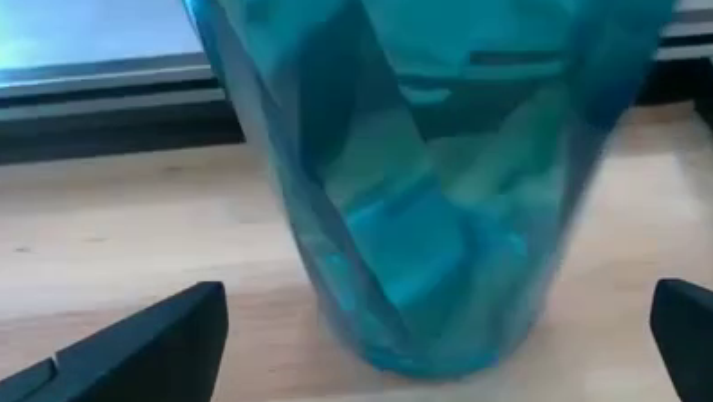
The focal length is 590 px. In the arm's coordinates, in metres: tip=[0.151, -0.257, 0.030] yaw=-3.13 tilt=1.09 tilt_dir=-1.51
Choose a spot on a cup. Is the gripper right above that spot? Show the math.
Cup: pixel (429, 114)
Spot straight below the gripper: (452, 303)
Offset right in the picture ~ -0.002 m
Offset up in the picture ~ 0.005 m
Picture right, in the arm's axes = (cos(yaw), sin(yaw)) = (cos(-3.13), sin(-3.13)) = (-1.000, -0.012)
Picture up, in the arm's axes = (-sin(yaw), cos(yaw)) = (0.012, -1.000)
Move = offset right * picture right + offset up * picture up = -0.002 * (-1.000, -0.012) + 0.005 * (0.012, -1.000) = (0.002, -0.005) m
New position = tip + move = (0.151, -0.257) + (0.002, -0.005) = (0.153, -0.262) m
Distance to move = sqrt(0.002**2 + (-0.005)**2) = 0.005 m
Lined up (within 0.02 m)? 0.005 < 0.02, so yes
